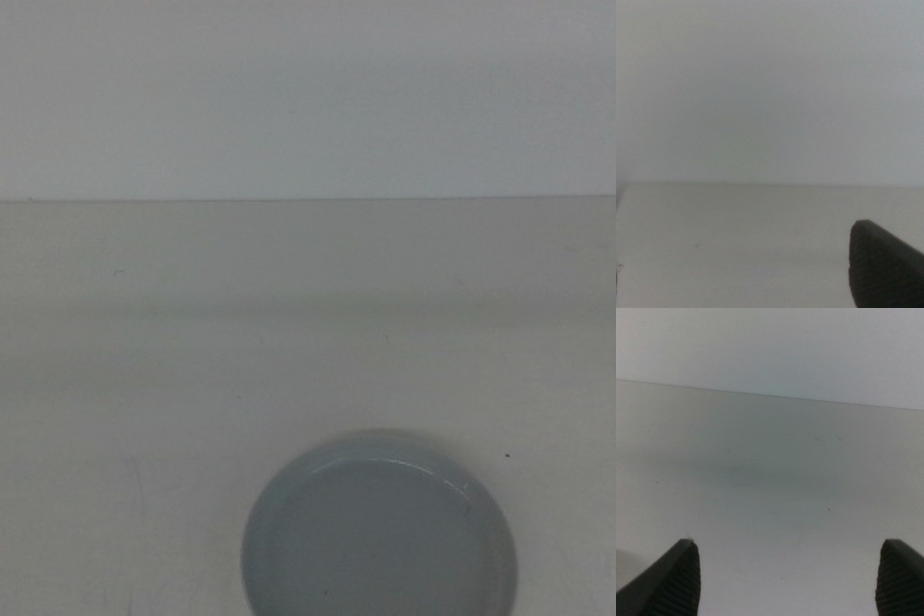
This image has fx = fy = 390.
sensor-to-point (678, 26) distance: 21.9 inches
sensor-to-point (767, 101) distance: 24.5 inches
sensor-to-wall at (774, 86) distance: 24.1 inches
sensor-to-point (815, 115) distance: 25.2 inches
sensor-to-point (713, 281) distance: 19.5 inches
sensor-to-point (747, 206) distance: 25.5 inches
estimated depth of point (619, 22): 21.6 inches
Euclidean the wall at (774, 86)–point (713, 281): 12.1 inches
